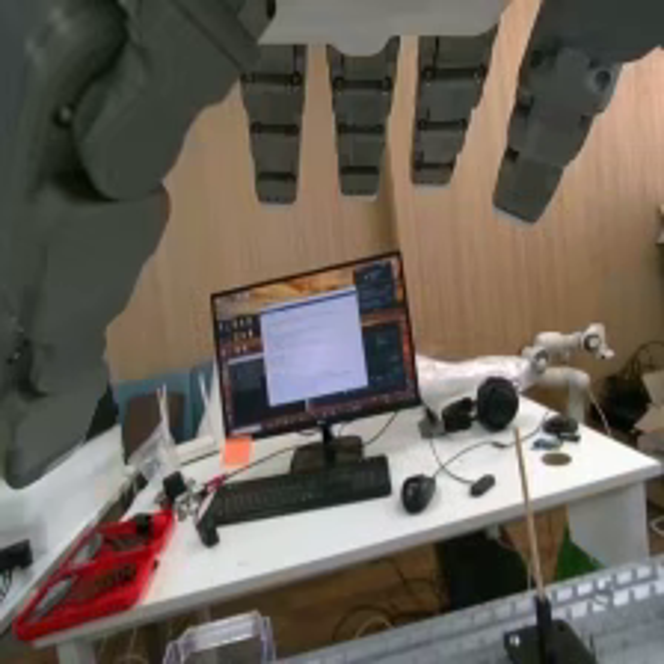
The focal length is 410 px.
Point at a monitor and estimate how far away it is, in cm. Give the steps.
Pixel: (324, 348)
Opposite edges: (220, 366), (411, 340)
Size in the image = √((411 − 220)² + (366 − 340)²) = 193 px
Actual size ≈ 51.3 cm
Depth = focal length × actual size / size in the image = 410 × 51.3 / 193 = 109.0 cm
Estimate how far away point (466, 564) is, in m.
1.04
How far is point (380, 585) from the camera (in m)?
1.78
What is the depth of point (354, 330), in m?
1.08
